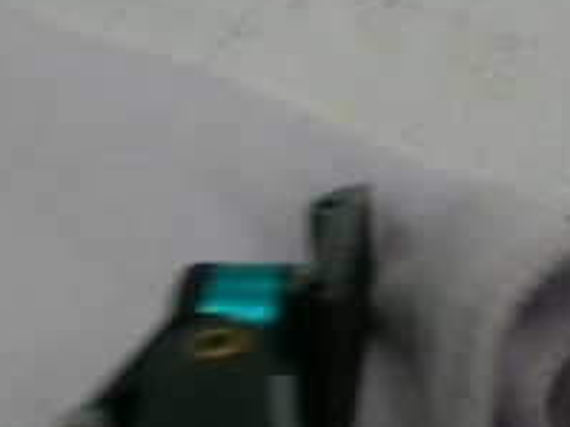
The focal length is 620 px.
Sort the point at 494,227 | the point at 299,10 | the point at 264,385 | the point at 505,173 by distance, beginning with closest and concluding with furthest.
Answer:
the point at 264,385
the point at 494,227
the point at 505,173
the point at 299,10

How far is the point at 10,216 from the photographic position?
160mm

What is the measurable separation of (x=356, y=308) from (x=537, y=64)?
8.2 centimetres

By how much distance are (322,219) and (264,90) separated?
0.07m

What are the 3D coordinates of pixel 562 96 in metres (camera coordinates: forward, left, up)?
(0.124, -0.059, 0.025)

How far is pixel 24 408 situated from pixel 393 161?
8.4cm

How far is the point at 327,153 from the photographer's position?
0.12 metres

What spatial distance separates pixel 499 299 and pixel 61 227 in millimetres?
109

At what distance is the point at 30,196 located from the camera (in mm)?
162

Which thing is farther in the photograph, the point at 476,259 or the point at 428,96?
the point at 428,96

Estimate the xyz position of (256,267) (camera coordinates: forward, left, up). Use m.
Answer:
(0.084, 0.003, -0.007)

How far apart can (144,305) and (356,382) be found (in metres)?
0.06

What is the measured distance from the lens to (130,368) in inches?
2.81

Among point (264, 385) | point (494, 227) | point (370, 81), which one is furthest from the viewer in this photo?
point (370, 81)

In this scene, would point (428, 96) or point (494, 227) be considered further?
point (428, 96)

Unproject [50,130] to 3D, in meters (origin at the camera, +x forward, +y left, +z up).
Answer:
(0.173, 0.058, 0.021)

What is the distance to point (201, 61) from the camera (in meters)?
0.17

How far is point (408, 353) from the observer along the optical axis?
0.09 meters

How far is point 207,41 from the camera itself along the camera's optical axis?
0.17 metres

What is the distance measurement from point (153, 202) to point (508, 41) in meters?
0.09

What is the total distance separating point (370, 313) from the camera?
0.302 feet

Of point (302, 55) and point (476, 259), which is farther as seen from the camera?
point (302, 55)

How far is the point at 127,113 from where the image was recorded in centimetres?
16.6
